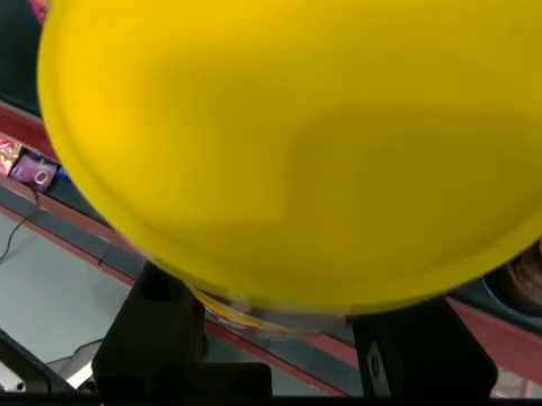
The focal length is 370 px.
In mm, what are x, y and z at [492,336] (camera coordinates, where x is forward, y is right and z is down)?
(278, 155, 94)

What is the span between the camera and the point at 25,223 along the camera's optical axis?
1215mm

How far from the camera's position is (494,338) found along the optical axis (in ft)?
0.916

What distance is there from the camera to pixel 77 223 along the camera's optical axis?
80.7cm

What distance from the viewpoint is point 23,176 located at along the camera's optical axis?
80.2cm

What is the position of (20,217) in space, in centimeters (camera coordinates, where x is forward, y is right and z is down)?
(121.6, -84.8, 4.8)

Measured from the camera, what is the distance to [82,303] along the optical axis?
1.163 meters

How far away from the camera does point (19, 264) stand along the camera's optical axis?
122.4 centimetres

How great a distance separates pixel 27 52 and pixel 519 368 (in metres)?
0.558

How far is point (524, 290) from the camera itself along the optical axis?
0.240 metres

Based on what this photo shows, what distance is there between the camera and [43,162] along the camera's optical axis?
0.810 m

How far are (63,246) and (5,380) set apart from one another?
898 millimetres

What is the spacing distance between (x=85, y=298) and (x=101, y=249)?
0.167m

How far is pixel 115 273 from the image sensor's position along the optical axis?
114.0cm

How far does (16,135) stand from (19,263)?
106.1cm

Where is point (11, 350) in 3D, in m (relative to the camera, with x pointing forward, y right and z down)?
(0.410, -0.297, 0.170)

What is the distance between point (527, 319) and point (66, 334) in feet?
4.038
